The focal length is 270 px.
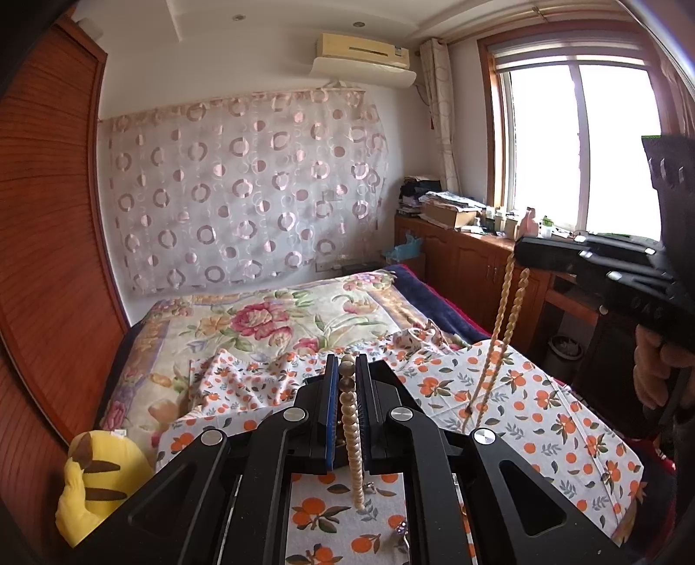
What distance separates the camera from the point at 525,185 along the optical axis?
5.066 ft

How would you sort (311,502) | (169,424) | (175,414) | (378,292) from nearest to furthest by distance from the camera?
(311,502)
(169,424)
(175,414)
(378,292)

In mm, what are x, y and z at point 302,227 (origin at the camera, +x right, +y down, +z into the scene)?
(-357, -545, 2074)

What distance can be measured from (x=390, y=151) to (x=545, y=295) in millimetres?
1709

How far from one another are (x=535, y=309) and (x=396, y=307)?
79.6cm

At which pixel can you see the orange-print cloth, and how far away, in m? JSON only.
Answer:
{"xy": [543, 412], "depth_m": 0.327}

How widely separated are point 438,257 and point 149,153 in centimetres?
233.7

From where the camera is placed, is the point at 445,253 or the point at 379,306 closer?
the point at 379,306

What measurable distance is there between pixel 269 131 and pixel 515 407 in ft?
6.903

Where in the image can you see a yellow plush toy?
(94, 478)

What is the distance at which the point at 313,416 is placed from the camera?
0.083 m

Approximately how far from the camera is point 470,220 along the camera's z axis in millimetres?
1723

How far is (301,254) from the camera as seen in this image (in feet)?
7.090

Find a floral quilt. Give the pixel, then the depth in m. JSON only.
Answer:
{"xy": [277, 317], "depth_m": 1.160}

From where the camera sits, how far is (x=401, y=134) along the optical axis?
203.5 cm

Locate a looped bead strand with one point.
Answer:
(514, 312)

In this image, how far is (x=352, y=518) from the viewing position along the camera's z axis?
226mm

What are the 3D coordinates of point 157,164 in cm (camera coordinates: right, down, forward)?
(-139.7, -96.7, 141.6)

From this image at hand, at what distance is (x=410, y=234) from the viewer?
217.4 cm

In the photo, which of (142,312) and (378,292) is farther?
(142,312)

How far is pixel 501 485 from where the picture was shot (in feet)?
0.148
